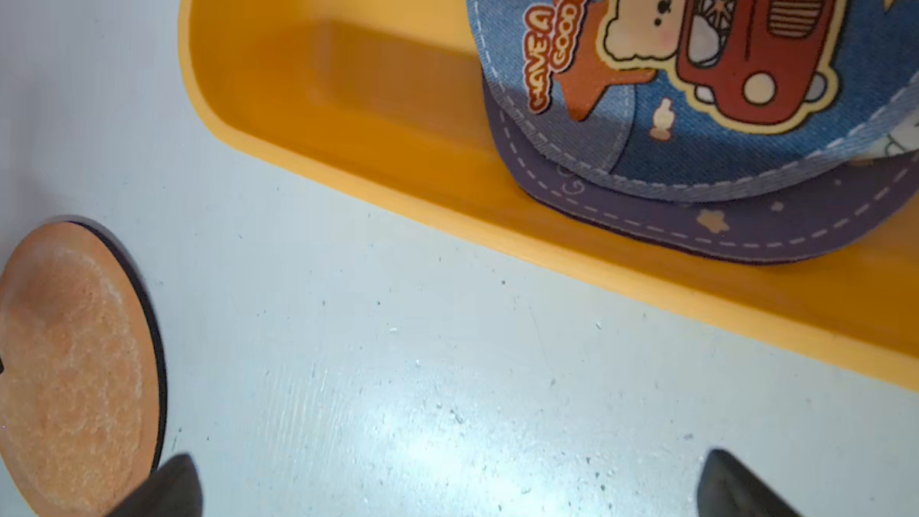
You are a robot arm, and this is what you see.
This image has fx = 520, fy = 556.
Panning which way, right or left, would carry the orange coaster at (x=74, y=374) out of view before it ever reaches the centre?
A. right B. left
A
If the two vertical halves of the frame changed places, would the part of the yellow storage box at (x=314, y=60) be found to the left of the centre line?
A. yes B. no
B
If this photo were placed immediately to the right of another photo, would the yellow storage box at (x=314, y=60) be closer to the join than to this photo's outer edge?
A. no B. yes
B
